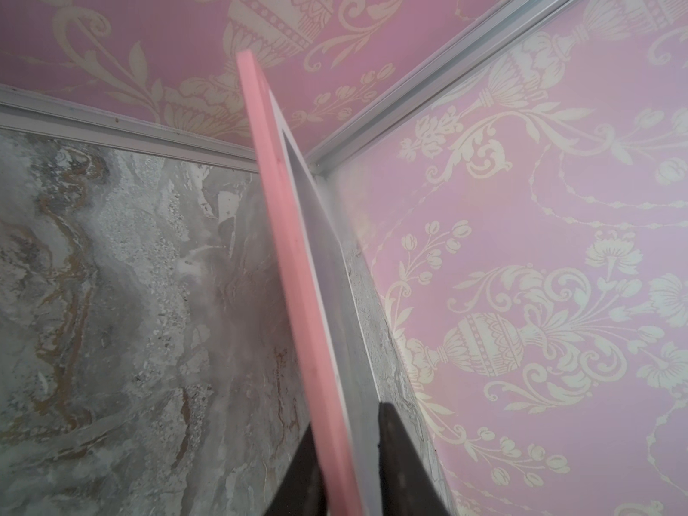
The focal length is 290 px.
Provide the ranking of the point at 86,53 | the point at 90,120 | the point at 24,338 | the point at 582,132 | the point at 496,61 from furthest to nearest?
the point at 496,61 > the point at 582,132 > the point at 90,120 > the point at 86,53 > the point at 24,338

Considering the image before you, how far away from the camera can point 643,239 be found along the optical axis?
11.37 inches

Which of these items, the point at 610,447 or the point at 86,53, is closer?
the point at 86,53

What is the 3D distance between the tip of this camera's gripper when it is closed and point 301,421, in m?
0.168

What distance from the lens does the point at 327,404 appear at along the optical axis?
2.44 inches

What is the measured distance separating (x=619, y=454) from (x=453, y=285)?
0.249 meters

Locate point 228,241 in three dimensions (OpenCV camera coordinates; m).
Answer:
(-0.097, -0.013, 0.250)

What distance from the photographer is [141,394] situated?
0.545ft

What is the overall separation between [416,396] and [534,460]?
16.0 centimetres

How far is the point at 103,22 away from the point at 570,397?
54.1cm

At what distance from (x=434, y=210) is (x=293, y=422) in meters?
0.300

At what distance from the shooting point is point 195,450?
0.177 m

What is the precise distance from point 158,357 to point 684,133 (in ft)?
1.583

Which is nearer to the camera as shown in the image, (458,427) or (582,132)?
(582,132)

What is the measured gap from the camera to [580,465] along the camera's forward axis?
1.106 ft

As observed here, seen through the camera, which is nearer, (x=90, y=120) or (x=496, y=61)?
(x=90, y=120)

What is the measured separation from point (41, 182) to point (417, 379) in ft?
1.450

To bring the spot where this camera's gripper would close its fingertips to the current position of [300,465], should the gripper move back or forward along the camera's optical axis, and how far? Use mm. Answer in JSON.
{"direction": "back", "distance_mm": 26}

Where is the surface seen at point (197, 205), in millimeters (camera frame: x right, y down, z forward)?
(-118, -40, 239)

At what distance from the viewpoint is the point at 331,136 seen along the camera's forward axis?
43.2 cm

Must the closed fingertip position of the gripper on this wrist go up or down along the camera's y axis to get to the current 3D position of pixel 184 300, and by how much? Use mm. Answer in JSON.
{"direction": "up", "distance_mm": 22}

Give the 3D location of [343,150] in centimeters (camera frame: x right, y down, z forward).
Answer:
(0.1, -15.4, 43.9)

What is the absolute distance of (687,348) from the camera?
279 mm

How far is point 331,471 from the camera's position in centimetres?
6.0

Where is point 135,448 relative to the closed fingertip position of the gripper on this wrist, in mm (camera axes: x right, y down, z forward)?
(-112, 44, 61)

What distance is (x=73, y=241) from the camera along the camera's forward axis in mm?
169

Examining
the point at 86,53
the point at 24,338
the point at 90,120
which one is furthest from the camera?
the point at 90,120
